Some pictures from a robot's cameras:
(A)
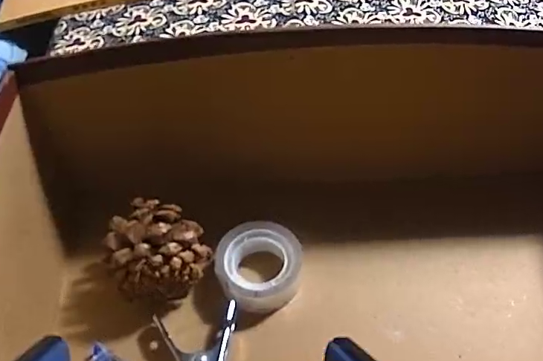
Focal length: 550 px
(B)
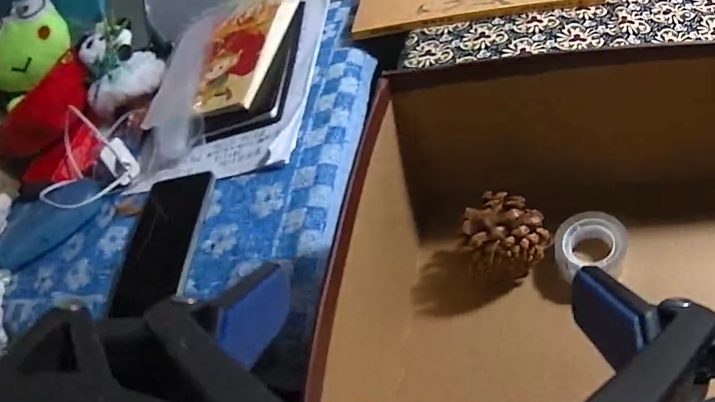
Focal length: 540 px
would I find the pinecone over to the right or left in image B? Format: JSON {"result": "right"}
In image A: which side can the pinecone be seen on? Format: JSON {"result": "left"}
